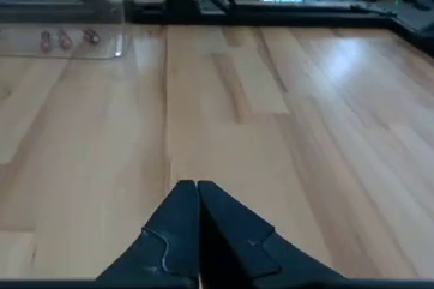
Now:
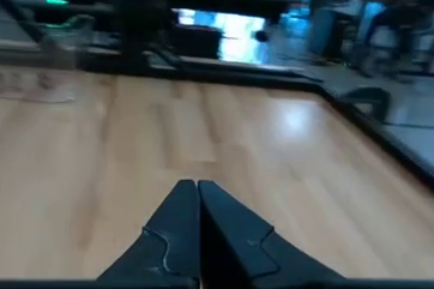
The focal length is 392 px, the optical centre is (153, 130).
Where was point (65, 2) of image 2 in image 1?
out of view
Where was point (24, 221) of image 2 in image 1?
[94, 186]
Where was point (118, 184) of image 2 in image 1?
[186, 142]
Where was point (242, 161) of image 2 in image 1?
[317, 109]
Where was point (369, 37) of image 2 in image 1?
out of view
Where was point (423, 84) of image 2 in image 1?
out of view
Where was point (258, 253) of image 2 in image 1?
on the gripper
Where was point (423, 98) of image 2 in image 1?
out of view
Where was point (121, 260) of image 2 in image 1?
on the gripper
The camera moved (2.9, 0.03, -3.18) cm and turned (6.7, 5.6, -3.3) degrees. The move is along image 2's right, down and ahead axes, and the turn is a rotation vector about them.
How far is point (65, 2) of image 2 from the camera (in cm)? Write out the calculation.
Same point in image 1: out of view, so can't triangulate
Depth ≈ 101.6 cm
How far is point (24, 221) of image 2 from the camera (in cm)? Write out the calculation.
Same point in image 1: (94, 186)
Lens distortion: small
Without the rotation = (94, 186) rotated by (-6.7, -5.6, 3.3) degrees = (48, 231)
Disparity in x = 48 − 24 = 24 px
Pixels from centre = 48 − 153 = -105 px
Depth = (focal length × move right − pixels from centre × move ahead) / disparity = (392 × 2.9 − (-105) × (-3.18)) / 24 = (1136.8 − 333.9) / 24 = 802.9 / 24 = 33.5 cm
